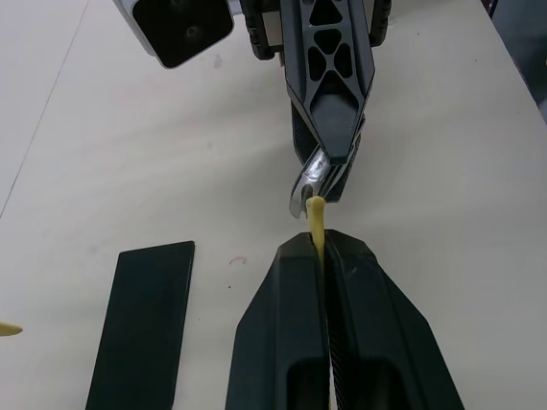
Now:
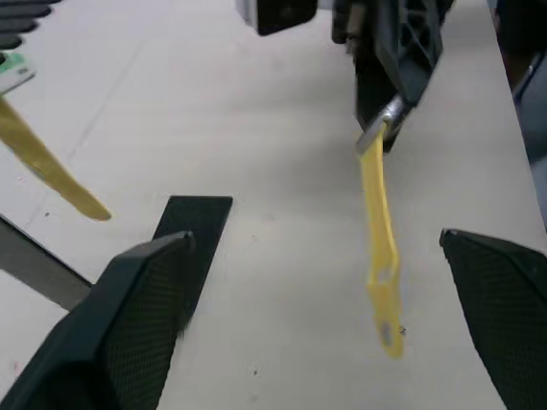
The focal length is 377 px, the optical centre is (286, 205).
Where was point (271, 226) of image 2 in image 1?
[245, 270]
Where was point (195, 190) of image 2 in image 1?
[149, 239]
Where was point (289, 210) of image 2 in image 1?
[264, 245]
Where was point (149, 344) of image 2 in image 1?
on the gripper
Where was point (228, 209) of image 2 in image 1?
[191, 258]
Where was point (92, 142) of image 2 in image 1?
[24, 200]
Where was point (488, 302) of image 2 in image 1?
on the gripper
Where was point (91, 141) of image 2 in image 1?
[23, 199]
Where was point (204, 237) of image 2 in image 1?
[168, 300]
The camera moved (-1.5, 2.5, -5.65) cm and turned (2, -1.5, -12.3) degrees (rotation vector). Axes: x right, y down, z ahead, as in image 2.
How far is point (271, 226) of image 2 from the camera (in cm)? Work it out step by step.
Same point in image 1: (245, 270)
Lens distortion: small
Without the rotation = (245, 270) rotated by (-2, 1.5, 12.3) degrees = (240, 274)
Shift in y = 274 - 226 = 48 px
Pixels from centre = 274 - 205 = 69 px
Depth = (focal length × move down - pixels from centre × move ahead) / shift = (377 × 2.5 - 69 × (-5.65)) / 48 = (942.5 - (-389.85)) / 48 = 1332.35 / 48 = 27.8 cm
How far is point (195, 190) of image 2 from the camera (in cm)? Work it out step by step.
Same point in image 1: (149, 239)
Lens distortion: small
Without the rotation = (149, 239) rotated by (-2, 1.5, 12.3) degrees = (154, 223)
Shift in x = 154 - 195 = -41 px
Pixels from centre = 154 - 286 = -132 px
Depth = (focal length × move right - pixels from centre × move ahead) / shift = (377 × (-1.5) - (-132) × (-5.65)) / (-41) = (-565.5 - 745.8) / (-41) = -1311.3 / (-41) = 32.0 cm
